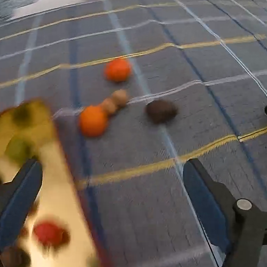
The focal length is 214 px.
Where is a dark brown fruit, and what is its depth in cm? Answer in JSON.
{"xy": [161, 110], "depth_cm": 25.9}
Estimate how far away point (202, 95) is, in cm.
29.8
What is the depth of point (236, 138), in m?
0.241
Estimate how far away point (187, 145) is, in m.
0.248
